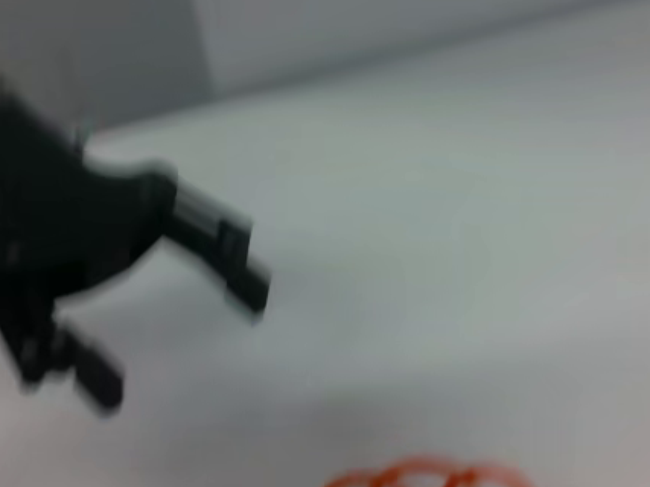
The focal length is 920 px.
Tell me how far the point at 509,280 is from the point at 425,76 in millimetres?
280

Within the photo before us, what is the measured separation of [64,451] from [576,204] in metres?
0.307

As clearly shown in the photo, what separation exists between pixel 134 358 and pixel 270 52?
12.98 inches

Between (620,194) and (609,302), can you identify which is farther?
(620,194)

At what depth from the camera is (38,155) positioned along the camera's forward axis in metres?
0.413

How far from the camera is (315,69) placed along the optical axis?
2.452 feet

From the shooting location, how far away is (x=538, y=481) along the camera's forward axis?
0.376m

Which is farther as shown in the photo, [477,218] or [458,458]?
[477,218]

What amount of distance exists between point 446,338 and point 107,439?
169 millimetres

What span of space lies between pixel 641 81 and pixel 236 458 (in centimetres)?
40.6

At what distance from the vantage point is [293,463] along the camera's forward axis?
0.408m

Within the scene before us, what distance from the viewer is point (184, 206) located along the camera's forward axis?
430 millimetres

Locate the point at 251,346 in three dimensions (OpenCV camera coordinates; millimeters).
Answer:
(-38, 53, 480)

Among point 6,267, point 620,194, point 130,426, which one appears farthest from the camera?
point 620,194

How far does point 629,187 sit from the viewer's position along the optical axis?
53.6 centimetres

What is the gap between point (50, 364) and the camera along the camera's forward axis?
0.370 metres

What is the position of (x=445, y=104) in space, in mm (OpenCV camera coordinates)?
(88, -102, 672)

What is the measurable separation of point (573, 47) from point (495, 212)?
0.237 meters

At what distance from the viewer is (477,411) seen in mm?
413

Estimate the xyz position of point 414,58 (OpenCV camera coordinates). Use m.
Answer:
(0.074, -0.152, 0.752)

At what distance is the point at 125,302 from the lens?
53.4 cm

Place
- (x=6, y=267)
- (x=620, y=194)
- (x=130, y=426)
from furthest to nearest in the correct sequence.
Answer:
(x=620, y=194), (x=130, y=426), (x=6, y=267)

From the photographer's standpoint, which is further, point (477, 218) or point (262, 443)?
point (477, 218)
